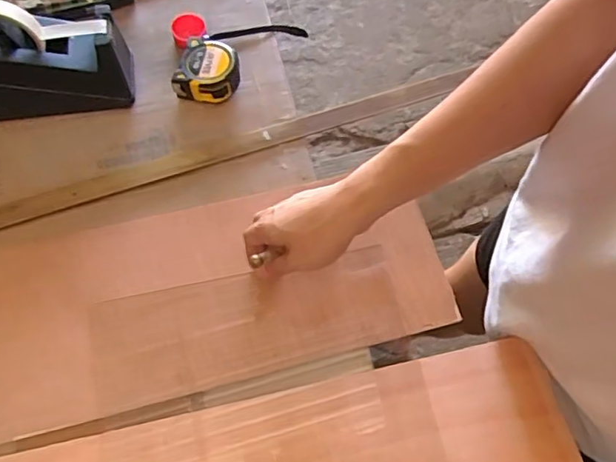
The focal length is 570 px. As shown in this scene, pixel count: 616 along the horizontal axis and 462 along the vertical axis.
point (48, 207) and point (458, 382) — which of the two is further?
point (48, 207)

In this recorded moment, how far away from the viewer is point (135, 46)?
2.239 feet

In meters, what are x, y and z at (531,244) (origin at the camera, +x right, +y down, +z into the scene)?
(0.192, 0.011, 0.490)

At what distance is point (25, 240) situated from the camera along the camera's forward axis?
563 millimetres

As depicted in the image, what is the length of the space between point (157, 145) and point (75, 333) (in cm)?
21.4

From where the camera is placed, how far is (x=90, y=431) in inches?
19.79

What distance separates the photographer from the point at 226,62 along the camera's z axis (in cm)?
62.5

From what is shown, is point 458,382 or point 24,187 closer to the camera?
point 458,382

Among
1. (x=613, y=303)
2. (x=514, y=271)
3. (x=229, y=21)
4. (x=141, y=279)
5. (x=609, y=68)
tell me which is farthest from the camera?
(x=229, y=21)

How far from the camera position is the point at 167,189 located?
597 mm

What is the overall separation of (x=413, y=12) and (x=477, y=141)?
1480 mm

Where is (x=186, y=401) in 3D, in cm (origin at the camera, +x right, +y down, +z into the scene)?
(-11.1, 15.6, 52.7)

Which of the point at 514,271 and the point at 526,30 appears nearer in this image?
the point at 526,30

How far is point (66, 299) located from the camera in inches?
21.35

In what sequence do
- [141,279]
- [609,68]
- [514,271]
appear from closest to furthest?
1. [609,68]
2. [514,271]
3. [141,279]

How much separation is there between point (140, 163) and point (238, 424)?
0.29m

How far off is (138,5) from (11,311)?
1.315ft

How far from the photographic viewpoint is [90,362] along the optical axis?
0.53m

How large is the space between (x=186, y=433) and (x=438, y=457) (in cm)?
22.0

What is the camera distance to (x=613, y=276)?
1.126ft

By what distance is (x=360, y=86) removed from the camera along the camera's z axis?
5.338ft

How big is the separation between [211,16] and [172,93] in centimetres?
12.4

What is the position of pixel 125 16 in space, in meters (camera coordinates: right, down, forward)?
(-0.225, -0.265, 0.695)
